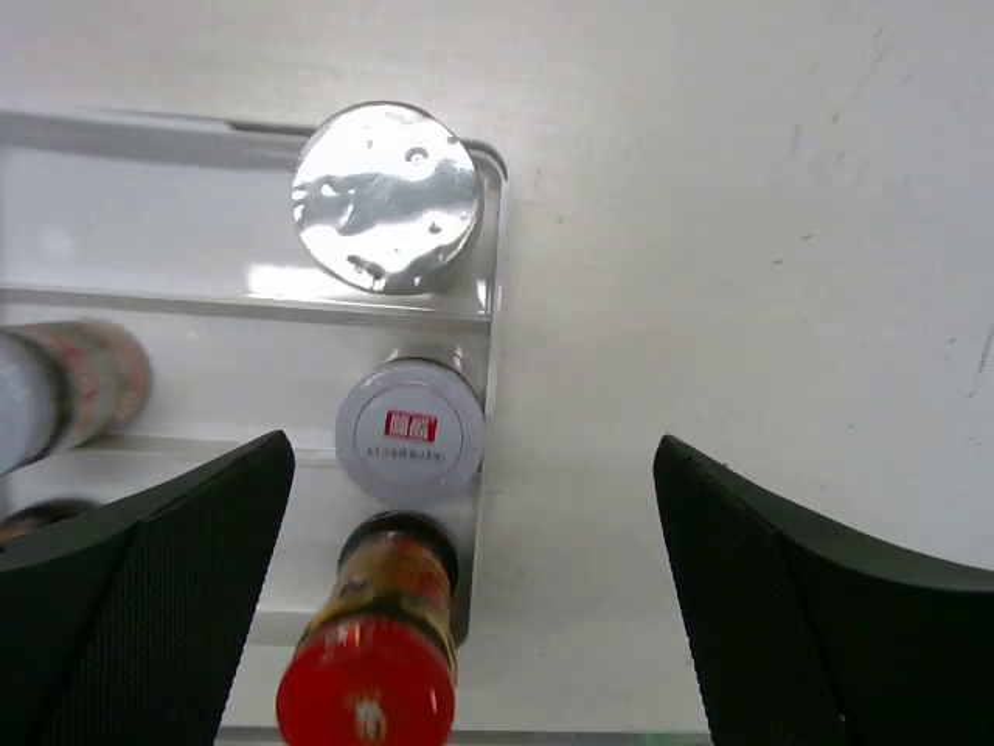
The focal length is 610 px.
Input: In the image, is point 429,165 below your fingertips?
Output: No.
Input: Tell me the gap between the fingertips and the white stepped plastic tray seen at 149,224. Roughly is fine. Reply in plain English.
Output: It's 28 cm.
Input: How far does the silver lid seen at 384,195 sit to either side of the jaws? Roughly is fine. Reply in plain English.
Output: It's 3 cm left.
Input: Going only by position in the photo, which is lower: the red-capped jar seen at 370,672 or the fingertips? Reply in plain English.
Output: In the photo, the red-capped jar seen at 370,672 appears lower than the fingertips.
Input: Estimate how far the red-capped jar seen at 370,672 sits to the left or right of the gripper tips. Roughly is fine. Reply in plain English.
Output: About 4 cm left.
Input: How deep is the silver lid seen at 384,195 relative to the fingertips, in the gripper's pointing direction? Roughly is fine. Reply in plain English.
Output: About 8 cm, forward only.
